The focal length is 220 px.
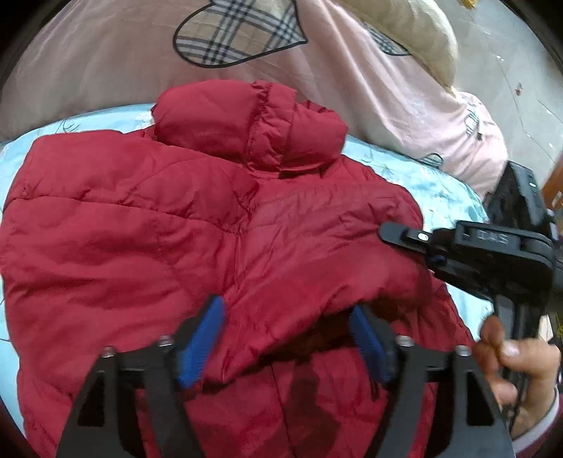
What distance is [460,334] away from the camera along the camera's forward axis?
179 mm

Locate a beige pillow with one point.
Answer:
[415,31]

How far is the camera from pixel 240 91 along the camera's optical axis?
0.209m

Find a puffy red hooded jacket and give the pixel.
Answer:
(140,229)

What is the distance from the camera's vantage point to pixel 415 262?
15.2cm

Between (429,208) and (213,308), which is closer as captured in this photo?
(213,308)

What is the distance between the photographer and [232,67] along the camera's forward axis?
0.242 meters

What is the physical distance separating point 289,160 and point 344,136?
0.320ft

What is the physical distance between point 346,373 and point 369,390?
0.028m

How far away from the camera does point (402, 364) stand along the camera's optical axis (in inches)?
2.37

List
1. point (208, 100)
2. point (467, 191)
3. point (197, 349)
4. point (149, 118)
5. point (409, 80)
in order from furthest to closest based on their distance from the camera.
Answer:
point (467, 191) → point (409, 80) → point (149, 118) → point (208, 100) → point (197, 349)

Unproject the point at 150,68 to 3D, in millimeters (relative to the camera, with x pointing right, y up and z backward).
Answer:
(-186, 232, -198)

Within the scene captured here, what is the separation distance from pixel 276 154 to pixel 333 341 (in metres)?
0.201

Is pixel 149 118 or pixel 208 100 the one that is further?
pixel 149 118

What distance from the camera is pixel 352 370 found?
0.481 ft

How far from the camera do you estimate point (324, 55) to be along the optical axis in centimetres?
25.5

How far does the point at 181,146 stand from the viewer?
0.660 ft

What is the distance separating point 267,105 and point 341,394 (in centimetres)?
29.5

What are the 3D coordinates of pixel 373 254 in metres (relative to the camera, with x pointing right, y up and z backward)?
(0.067, -0.015, -0.154)
